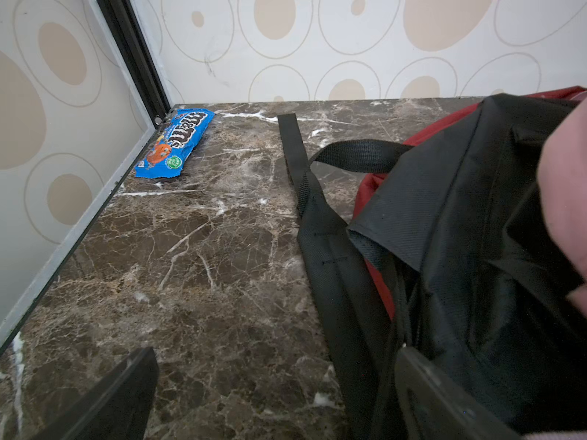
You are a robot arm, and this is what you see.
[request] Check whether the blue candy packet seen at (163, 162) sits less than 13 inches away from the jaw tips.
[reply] yes
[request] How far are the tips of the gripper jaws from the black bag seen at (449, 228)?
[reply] about 4.7 inches
